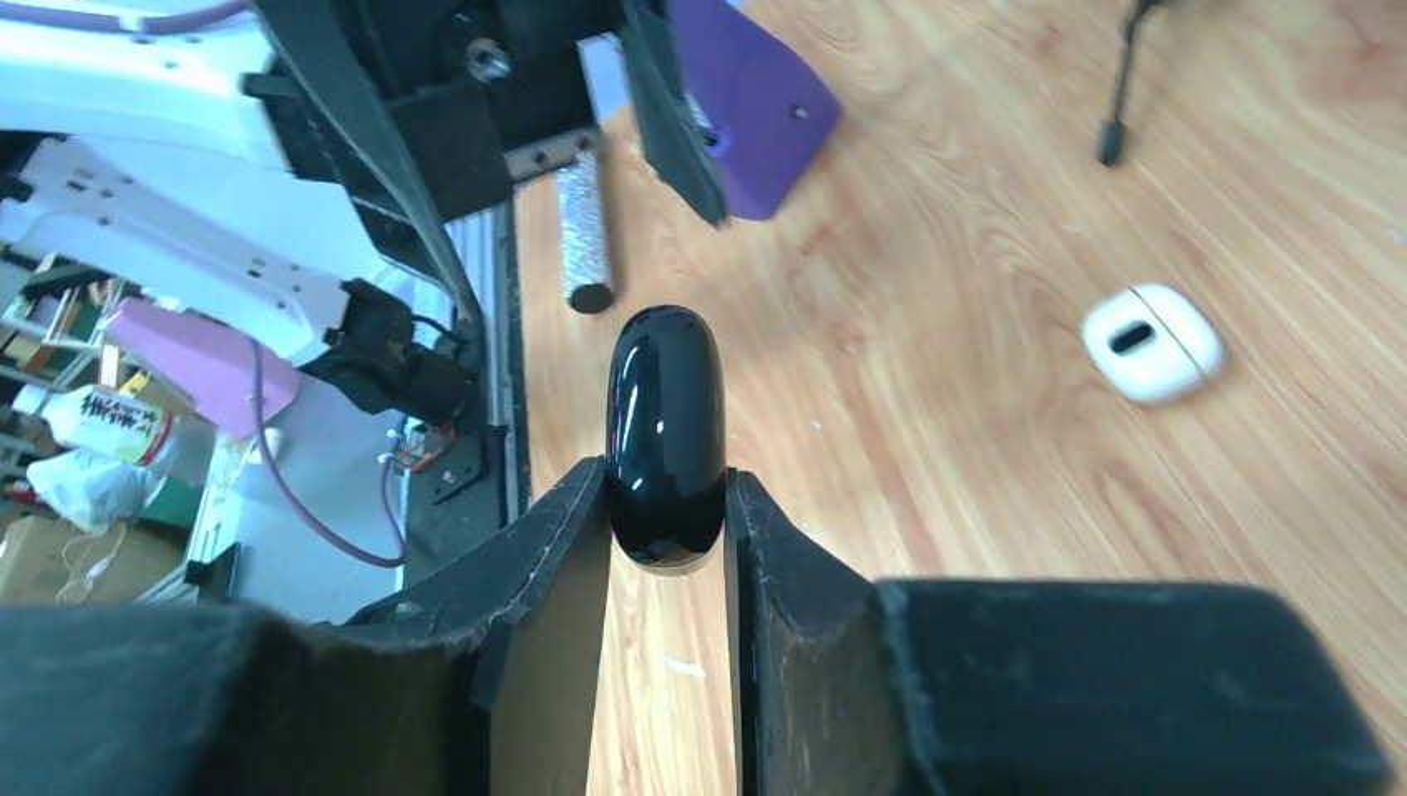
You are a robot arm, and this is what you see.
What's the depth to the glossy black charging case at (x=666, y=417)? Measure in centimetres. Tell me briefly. 13.1 centimeters, roughly.
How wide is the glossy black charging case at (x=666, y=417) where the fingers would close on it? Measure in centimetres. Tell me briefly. Approximately 2.2 centimeters.
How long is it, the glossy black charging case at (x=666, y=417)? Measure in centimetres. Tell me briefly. My estimate is 5.1 centimeters.
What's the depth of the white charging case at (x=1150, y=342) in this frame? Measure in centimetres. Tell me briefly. The camera is 31.2 centimeters from the white charging case at (x=1150, y=342).
